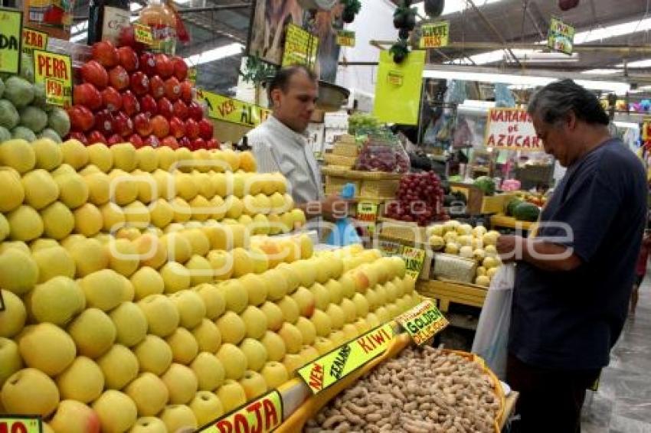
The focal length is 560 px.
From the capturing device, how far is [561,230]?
225cm

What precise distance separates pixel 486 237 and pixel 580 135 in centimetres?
175

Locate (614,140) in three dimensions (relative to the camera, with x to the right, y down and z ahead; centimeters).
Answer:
(118, -31, 228)

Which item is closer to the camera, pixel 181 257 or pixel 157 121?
pixel 181 257

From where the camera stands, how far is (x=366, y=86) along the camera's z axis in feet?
44.0

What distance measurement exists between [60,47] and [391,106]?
3.80 meters

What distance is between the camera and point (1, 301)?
105 centimetres

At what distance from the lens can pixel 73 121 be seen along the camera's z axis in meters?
2.39

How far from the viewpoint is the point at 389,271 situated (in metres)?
2.39

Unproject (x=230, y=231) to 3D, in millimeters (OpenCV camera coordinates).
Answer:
(-301, 47, 1768)

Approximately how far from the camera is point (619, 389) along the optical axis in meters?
4.85

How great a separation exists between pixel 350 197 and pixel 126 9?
4.94 feet

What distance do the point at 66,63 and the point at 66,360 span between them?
62.9 inches

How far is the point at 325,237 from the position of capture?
10.4ft

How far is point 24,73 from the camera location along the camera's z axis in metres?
2.08

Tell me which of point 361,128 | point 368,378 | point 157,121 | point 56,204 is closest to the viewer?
point 56,204

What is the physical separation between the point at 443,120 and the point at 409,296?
20.0 feet

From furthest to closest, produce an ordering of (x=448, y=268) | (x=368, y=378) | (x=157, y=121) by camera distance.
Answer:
(x=448, y=268) > (x=157, y=121) > (x=368, y=378)

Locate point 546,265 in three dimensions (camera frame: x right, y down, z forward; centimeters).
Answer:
(90, 20, 228)

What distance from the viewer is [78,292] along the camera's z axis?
118 centimetres

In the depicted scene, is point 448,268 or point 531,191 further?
point 531,191

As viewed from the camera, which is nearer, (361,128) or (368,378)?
(368,378)

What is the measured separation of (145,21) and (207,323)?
6.91ft
